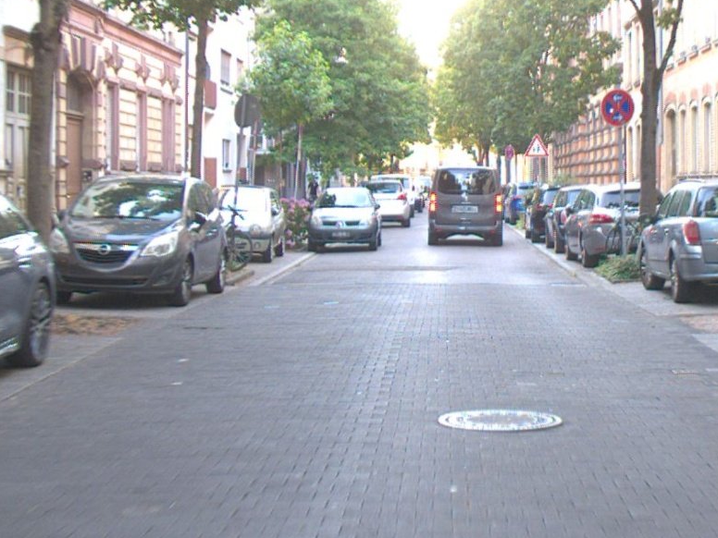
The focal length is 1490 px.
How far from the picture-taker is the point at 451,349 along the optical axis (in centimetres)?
1281

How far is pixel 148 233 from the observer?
1821 cm

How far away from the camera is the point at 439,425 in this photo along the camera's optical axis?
9050 mm

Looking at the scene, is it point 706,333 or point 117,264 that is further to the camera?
point 117,264

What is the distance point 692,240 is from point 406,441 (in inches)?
387

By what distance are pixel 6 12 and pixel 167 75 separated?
15.3 metres

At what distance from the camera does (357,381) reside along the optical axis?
430 inches

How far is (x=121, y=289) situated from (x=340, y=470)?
1079 cm

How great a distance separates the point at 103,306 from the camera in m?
18.4

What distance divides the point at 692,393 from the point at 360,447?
325 centimetres

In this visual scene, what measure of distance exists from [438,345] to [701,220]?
573 centimetres

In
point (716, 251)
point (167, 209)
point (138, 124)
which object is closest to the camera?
point (716, 251)

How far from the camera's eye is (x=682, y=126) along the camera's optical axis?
146ft

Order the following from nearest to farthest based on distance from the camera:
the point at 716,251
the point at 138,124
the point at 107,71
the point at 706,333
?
the point at 706,333 → the point at 716,251 → the point at 107,71 → the point at 138,124

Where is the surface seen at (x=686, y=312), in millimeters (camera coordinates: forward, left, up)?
(16737, -3701, -483)

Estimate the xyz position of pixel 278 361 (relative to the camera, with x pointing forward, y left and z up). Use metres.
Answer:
(12.18, 0.64, -0.70)

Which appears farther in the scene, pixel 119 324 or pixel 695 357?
pixel 119 324

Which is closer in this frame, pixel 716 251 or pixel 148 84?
pixel 716 251

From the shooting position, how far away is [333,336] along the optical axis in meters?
14.0

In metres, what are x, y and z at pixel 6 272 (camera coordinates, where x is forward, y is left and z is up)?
(11.53, 2.64, -0.01)

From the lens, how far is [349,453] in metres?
8.15

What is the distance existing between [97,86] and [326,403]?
2484 centimetres

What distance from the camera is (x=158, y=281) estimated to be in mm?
18220
